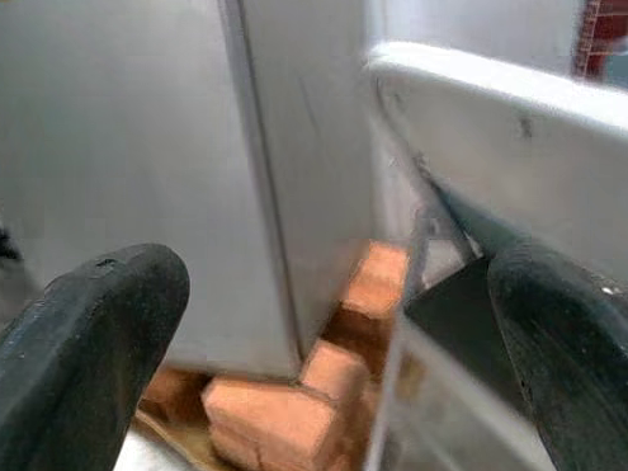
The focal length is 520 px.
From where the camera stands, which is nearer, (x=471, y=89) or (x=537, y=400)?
(x=537, y=400)

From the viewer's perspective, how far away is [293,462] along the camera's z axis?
0.768m

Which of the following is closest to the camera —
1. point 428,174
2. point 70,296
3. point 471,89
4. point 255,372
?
point 70,296

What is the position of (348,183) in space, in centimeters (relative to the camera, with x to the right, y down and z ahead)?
(5.7, -8.7, 87.9)

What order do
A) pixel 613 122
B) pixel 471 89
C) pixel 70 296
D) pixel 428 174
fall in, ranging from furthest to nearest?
pixel 428 174
pixel 471 89
pixel 613 122
pixel 70 296

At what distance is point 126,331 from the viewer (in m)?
0.076

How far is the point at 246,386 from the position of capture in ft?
2.595

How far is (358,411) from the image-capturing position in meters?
0.843

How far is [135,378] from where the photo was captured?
0.261 ft

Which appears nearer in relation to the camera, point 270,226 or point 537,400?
point 537,400

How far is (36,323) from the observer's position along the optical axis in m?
0.064

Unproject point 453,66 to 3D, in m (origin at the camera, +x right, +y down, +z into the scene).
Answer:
(0.095, -0.115, 0.359)

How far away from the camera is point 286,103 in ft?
2.016

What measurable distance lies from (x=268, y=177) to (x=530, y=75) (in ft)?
1.116

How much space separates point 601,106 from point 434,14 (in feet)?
1.924

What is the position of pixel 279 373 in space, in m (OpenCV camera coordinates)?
(-0.053, 0.214, 0.801)

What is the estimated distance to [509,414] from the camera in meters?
0.504

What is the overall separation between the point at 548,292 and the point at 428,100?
1.180 ft

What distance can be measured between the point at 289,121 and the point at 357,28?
0.904 ft

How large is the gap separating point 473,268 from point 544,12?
38.6 cm

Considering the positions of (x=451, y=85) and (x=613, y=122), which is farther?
(x=451, y=85)

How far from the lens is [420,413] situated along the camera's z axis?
36.55 inches

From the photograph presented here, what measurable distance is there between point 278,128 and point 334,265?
328 millimetres
